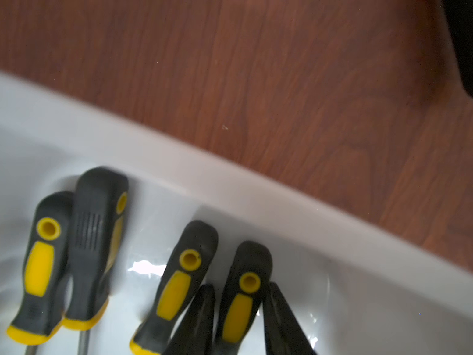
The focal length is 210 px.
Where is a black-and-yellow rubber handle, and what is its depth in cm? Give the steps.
Pixel: (35, 324)
Endpoints: (29, 345), (66, 191)
Size in the image = sqrt((66 - 29)**2 + (345 - 191)**2) = 158 px
Physical size ~ 6.0 cm
Distance from the camera = focal length * physical size / size in the image = 210 * 6.0 / 158 = 8.0 cm
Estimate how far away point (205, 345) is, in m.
0.072
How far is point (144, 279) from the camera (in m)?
0.093
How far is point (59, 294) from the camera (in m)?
0.082
